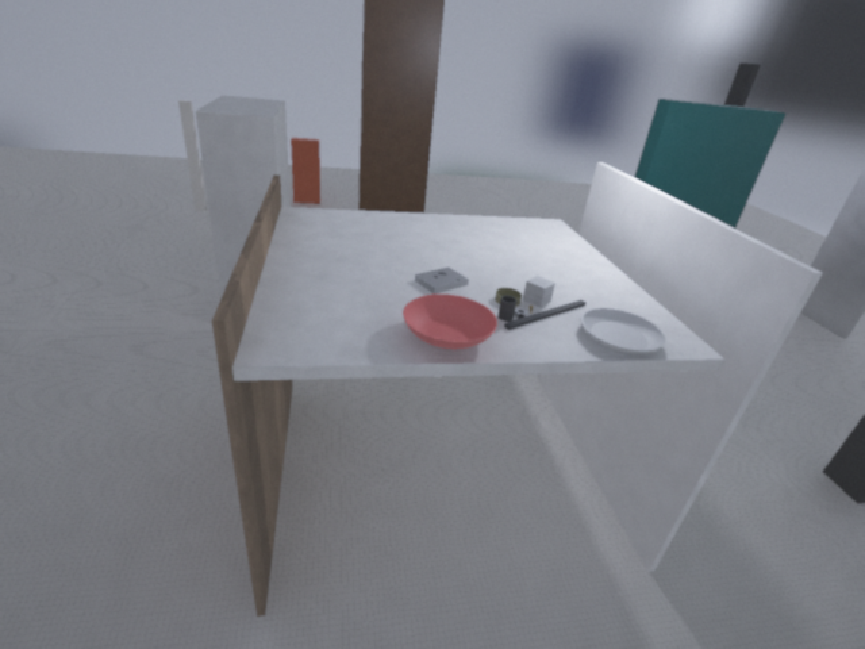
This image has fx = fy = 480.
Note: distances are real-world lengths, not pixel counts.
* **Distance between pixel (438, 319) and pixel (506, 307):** 15.5 centimeters
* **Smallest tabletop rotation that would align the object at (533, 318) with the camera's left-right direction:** 36°
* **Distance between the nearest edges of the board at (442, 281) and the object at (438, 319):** 9.3 centimeters
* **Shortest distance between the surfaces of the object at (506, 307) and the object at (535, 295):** 9.4 centimeters
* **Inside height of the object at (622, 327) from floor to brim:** 2.2 centimeters
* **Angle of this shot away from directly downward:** 60°
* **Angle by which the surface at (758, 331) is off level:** 90°
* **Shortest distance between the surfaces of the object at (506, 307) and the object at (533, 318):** 1.2 centimeters
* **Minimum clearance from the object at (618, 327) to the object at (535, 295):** 9.9 centimeters
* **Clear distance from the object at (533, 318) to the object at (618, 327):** 4.7 centimeters
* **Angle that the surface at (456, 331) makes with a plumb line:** 89°
